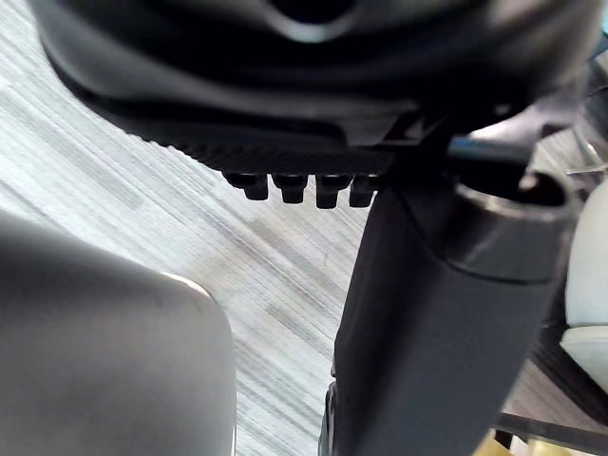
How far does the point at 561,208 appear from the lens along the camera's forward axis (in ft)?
0.123

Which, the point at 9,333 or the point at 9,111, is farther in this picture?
the point at 9,111

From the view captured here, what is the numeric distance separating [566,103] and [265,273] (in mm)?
604

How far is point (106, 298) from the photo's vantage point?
0.118m

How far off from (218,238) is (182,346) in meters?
0.462

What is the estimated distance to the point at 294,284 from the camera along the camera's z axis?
0.640m

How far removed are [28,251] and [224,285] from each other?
48.6 centimetres

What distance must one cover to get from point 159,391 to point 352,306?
117 millimetres

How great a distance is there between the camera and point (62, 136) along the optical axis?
20.76 inches

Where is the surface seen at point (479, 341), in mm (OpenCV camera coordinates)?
(24, 14, 41)

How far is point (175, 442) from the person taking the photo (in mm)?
155

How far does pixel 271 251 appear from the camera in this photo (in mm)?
633

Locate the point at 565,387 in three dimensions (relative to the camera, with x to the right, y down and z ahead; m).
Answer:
(0.790, 0.458, 0.881)

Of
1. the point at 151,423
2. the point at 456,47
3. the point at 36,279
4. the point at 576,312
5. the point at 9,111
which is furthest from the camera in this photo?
the point at 576,312

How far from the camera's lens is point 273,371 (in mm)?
586

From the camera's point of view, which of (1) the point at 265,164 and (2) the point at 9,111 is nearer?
(1) the point at 265,164

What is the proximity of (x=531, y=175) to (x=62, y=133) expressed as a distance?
732mm

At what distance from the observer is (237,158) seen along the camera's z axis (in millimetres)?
63

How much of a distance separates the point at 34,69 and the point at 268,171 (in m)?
0.770

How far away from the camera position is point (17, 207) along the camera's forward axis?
481mm

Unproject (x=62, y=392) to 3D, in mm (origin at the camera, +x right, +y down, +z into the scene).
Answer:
(-102, 60, 112)

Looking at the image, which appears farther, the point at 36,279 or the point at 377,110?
the point at 36,279

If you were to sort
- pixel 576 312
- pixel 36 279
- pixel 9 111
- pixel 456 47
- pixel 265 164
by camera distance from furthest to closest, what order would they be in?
pixel 576 312 > pixel 9 111 > pixel 36 279 > pixel 265 164 > pixel 456 47
